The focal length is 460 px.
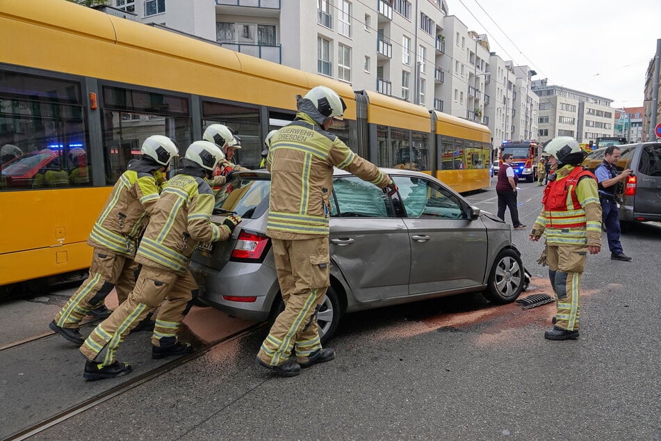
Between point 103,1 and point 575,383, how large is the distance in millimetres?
13913

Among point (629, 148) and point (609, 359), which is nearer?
point (609, 359)

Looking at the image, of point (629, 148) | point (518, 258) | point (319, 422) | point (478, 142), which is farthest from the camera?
point (478, 142)

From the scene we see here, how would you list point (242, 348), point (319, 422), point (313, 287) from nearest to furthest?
1. point (319, 422)
2. point (313, 287)
3. point (242, 348)

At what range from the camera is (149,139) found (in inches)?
157

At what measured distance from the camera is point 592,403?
120 inches

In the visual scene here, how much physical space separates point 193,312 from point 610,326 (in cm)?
421

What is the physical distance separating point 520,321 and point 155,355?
3.45 metres

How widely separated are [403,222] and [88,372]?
284cm

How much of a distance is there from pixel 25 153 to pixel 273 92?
164 inches

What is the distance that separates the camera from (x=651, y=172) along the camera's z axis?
9.21m

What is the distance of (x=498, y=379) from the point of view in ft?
11.1

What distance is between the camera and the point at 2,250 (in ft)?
15.9

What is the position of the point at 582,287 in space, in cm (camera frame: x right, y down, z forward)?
(326, 87, 596)

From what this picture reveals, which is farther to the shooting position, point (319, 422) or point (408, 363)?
point (408, 363)

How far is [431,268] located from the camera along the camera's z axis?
14.7ft

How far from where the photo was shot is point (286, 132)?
3.42 m

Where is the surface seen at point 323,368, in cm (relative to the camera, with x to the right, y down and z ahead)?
(-5, 115, 360)

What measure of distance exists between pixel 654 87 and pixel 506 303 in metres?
21.6

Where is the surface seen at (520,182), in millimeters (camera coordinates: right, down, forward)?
(13948, -2784, 33875)

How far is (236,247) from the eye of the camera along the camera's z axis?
11.9 ft

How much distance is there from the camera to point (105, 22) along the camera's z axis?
578 cm

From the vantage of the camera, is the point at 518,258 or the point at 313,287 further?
the point at 518,258
